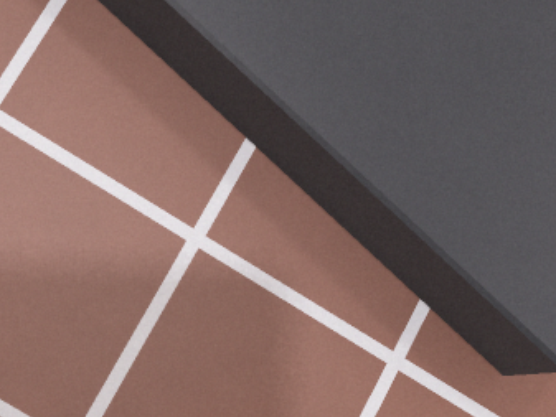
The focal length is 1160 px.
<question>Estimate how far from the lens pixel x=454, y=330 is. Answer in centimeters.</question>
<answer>19.7cm</answer>
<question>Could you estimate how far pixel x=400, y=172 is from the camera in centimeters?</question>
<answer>17.7cm</answer>
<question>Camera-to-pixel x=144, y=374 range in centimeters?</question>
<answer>18.1cm</answer>
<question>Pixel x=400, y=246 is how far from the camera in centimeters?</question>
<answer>18.5cm</answer>
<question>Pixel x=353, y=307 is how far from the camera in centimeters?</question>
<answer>19.4cm</answer>
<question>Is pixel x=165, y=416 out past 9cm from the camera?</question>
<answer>yes</answer>
